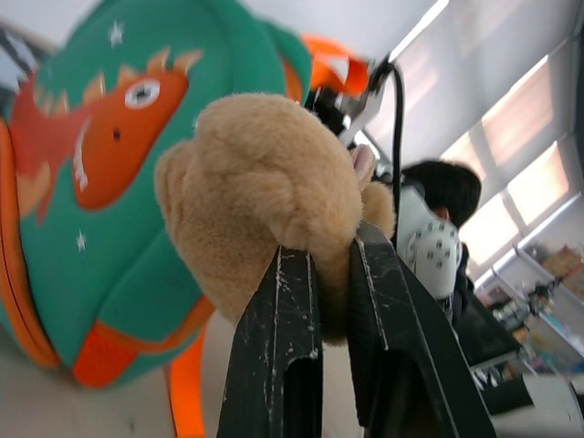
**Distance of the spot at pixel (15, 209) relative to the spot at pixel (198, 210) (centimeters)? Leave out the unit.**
16.7

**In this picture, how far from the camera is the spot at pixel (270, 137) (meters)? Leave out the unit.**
0.080

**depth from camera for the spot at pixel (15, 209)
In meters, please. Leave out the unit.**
0.199

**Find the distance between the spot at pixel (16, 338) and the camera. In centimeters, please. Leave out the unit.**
18.9

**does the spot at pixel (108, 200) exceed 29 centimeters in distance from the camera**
no

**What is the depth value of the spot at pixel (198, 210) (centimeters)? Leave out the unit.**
9.6

